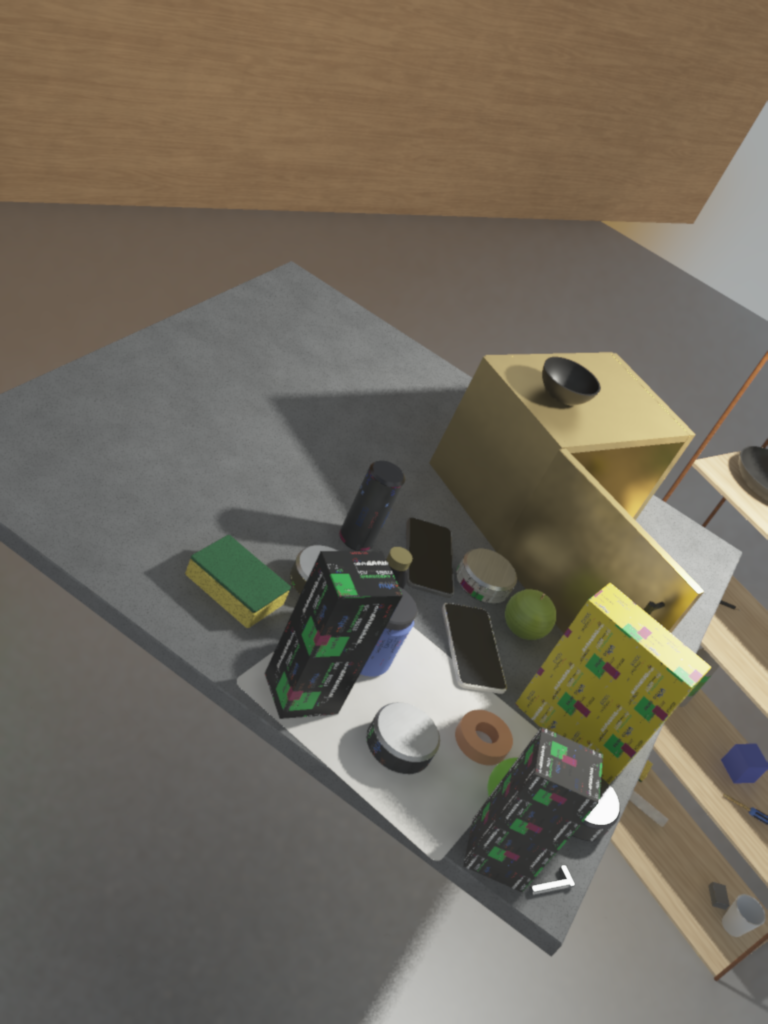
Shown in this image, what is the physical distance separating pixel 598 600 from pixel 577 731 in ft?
0.612

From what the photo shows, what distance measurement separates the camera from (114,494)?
1.437 metres

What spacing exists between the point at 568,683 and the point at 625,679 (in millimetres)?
83

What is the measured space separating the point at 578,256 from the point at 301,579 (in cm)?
405.0

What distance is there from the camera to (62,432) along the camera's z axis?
4.889ft

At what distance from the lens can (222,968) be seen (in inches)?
77.40

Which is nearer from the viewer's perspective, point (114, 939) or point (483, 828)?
point (483, 828)

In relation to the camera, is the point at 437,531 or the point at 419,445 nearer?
the point at 437,531

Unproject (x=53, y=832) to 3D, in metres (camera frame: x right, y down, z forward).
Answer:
(-0.629, 0.610, 2.040)

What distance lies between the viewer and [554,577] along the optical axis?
155.5cm

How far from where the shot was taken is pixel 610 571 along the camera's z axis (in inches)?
58.04

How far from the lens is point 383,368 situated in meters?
1.923

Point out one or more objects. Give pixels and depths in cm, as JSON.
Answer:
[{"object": "phone", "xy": [473, 648], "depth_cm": 145.8}, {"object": "bowl", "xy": [569, 381], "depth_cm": 164.3}]

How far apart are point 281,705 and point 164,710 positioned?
1.158m

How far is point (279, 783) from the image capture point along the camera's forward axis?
2.306m

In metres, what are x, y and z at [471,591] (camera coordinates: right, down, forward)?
(0.126, 0.114, 1.540)

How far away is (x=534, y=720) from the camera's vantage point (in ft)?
4.619

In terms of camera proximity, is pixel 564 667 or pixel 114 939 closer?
pixel 564 667
